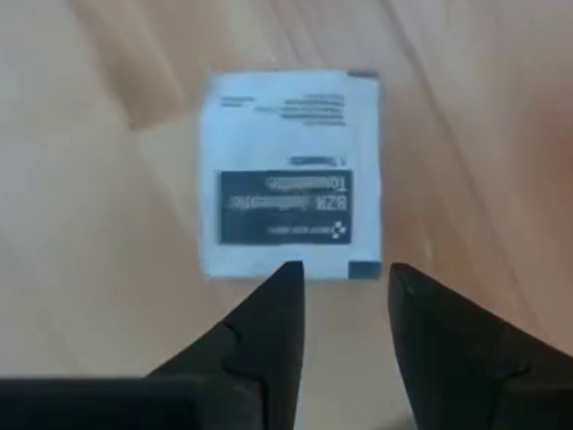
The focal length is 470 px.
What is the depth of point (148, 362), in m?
0.128
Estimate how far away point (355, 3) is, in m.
0.128
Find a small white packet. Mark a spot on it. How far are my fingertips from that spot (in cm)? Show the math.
Where the fingertips would meet: at (348, 281), depth ~ 10.9 cm
Small white packet: at (291, 188), depth ~ 12.8 cm
Ahead = object depth - fingertip depth = 12.8 - 10.9 = 1.9 cm
Right of the fingertips ~ -1.4 cm
Down from the fingertips ~ -2.2 cm
Total distance = sqrt(ahead**2 + right**2 + down**2) = sqrt(1.9**2 + (-1.4)**2 + (-2.2)**2) = 3.2 cm
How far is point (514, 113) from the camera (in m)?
0.132
